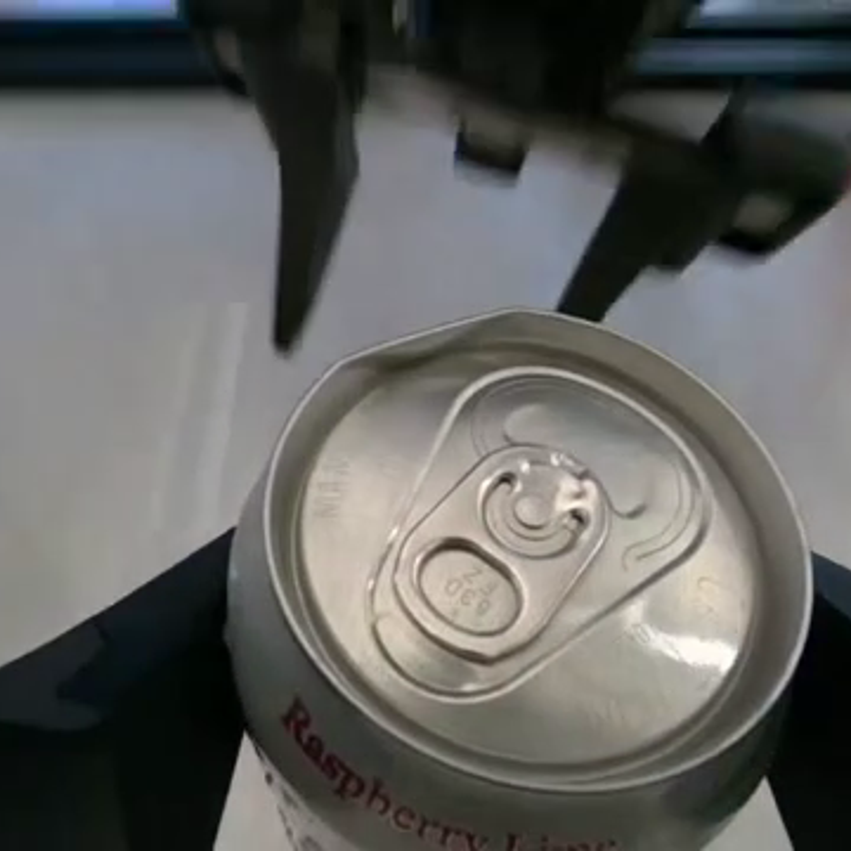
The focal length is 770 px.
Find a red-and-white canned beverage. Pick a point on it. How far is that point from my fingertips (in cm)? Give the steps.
Where the fingertips would meet: at (456, 566), depth ≈ 11.0 cm
Red-and-white canned beverage: at (516, 625), depth ≈ 7.2 cm
Ahead = object depth - fingertip depth = 7.2 - 11.0 = -3.8 cm
Right of the fingertips ≈ 0.2 cm
Down from the fingertips ≈ -0.1 cm
Distance = √(ahead² + right² + down²) = √((-3.8)² + 0.2² + (-0.1)²) = 3.8 cm
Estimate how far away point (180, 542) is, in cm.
27.2
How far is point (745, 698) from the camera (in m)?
0.070
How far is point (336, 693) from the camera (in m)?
0.069
